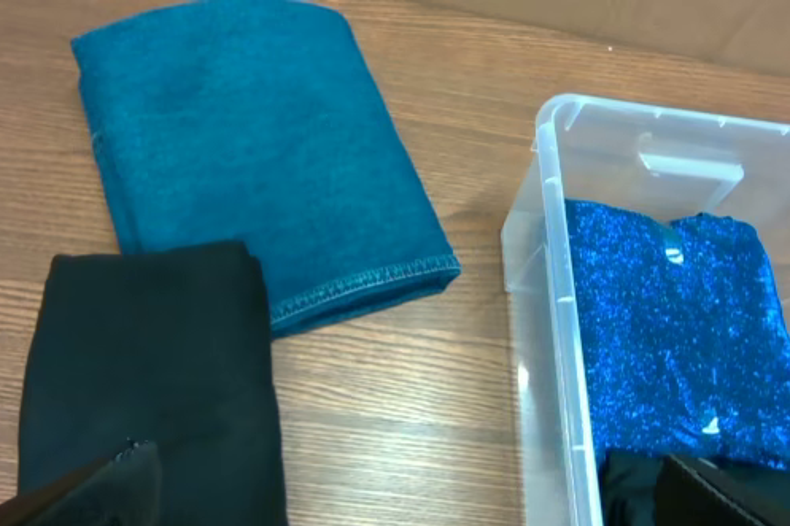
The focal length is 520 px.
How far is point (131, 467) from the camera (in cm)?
8.7
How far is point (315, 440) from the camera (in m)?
0.365
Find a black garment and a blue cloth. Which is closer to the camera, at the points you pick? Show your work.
Black garment: at (150, 359), depth ≈ 30.2 cm
Blue cloth: at (248, 148), depth ≈ 38.8 cm
Comparison: 30.2 < 38.8
Closer: black garment
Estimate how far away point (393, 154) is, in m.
0.414
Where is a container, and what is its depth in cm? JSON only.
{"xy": [673, 164], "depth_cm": 39.1}
